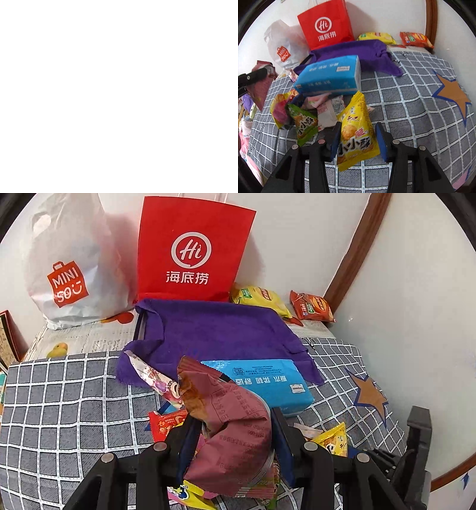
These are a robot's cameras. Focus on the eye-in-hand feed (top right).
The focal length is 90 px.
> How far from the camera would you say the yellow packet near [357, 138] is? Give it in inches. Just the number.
3.5
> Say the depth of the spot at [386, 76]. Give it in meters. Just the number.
0.219
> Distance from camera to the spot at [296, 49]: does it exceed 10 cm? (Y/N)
Y
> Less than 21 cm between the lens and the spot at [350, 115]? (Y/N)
Y
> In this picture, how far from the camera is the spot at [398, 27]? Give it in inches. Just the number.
14.0
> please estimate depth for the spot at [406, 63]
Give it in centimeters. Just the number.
24.0
